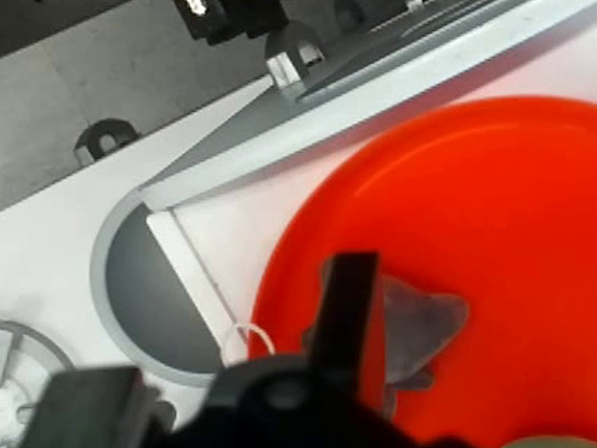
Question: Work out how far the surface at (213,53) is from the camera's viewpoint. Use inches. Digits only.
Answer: 47.0

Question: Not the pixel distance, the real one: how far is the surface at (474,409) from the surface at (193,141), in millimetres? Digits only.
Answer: 436

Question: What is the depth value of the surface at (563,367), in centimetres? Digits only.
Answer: 35.5

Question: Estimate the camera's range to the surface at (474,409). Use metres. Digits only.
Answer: 0.364

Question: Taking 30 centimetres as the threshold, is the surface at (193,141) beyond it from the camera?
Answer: Yep.

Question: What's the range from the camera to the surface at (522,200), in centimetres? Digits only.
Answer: 34.4

